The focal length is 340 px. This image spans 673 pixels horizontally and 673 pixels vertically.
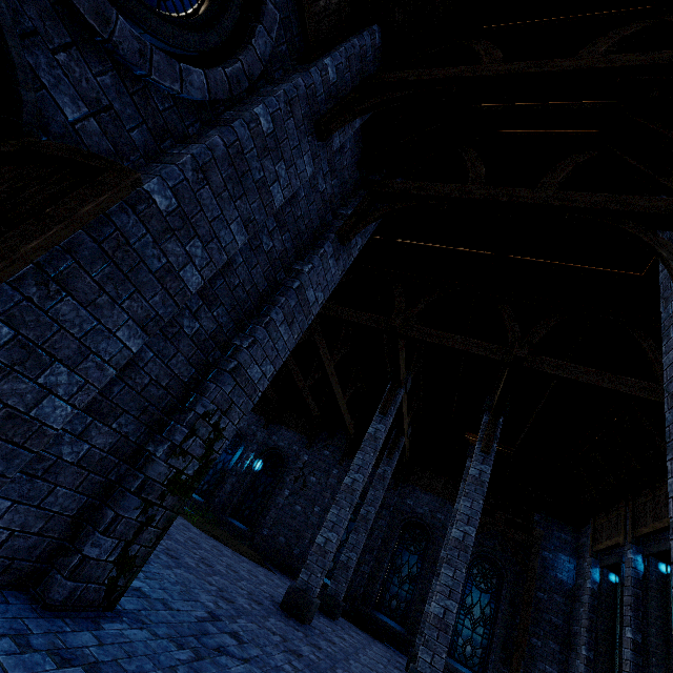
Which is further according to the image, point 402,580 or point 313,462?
point 313,462

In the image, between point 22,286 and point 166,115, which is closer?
point 22,286

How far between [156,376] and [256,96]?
318 centimetres

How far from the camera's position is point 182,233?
2.97 m

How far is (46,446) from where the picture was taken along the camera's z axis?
271cm

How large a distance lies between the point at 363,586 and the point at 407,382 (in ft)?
31.4

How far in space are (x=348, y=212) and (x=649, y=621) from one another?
12.3m

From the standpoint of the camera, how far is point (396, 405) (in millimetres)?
10922

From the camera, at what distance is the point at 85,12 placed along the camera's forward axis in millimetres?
2229

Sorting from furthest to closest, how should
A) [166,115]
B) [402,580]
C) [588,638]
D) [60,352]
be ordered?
[402,580]
[588,638]
[166,115]
[60,352]

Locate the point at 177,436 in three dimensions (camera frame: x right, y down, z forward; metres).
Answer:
(-1.69, 1.06, 3.56)

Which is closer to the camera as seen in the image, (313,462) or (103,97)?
(103,97)

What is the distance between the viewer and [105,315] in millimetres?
2576

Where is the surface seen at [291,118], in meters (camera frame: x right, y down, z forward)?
(-0.51, -2.47, 3.81)

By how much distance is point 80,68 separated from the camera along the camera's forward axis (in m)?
2.38

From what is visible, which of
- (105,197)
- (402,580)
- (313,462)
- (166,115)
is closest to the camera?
(105,197)

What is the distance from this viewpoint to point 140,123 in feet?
9.20

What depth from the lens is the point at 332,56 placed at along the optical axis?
4.21m

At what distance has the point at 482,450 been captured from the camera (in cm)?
926

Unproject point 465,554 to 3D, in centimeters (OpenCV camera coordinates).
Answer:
(307, 520, 802)

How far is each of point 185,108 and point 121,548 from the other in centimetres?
422

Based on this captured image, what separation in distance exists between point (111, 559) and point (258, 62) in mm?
5184

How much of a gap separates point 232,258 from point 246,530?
16.3m
